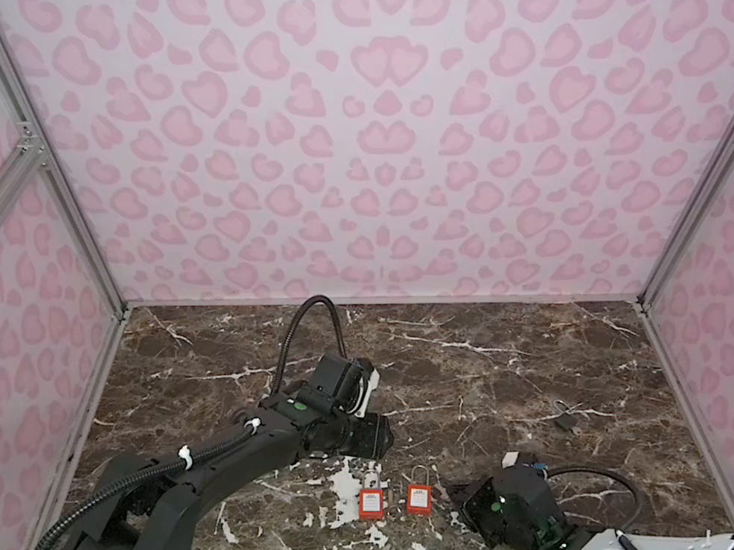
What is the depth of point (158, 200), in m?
1.07
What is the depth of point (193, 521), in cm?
48.2
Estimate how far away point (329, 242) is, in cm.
114.9
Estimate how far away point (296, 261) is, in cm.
118.6
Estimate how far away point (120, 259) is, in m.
1.18
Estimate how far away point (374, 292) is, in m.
1.25
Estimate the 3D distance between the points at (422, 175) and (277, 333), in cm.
43.5
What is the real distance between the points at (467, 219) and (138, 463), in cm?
82.4
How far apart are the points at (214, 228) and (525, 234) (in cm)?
63.2
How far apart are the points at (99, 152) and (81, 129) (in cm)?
4.6
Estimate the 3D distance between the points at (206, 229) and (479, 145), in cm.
55.0
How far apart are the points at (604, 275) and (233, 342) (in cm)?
81.9
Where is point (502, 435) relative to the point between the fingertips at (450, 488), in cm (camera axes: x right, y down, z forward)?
11.4, -6.8, 11.1
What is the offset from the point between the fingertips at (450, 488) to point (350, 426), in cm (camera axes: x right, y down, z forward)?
-16.1, -11.7, -12.3
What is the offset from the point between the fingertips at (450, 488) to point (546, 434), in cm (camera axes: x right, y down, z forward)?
19.5, -7.0, 11.6
